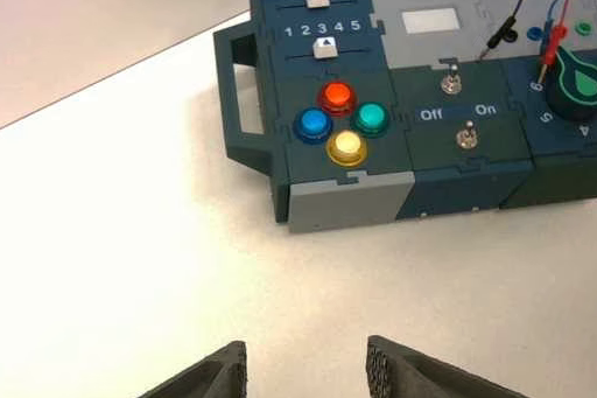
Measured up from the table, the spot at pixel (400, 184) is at 0.085 meters.
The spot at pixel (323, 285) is 0.000 meters above the table.
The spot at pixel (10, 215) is 0.000 meters above the table.
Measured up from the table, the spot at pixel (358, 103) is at 0.087 meters.
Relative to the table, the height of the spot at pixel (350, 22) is 0.087 meters.
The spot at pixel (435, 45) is 0.086 meters above the table.
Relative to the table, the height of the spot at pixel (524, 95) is 0.087 meters.
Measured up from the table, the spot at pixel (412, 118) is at 0.087 meters.
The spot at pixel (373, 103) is 0.094 meters above the table.
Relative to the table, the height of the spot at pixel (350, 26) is 0.087 meters.
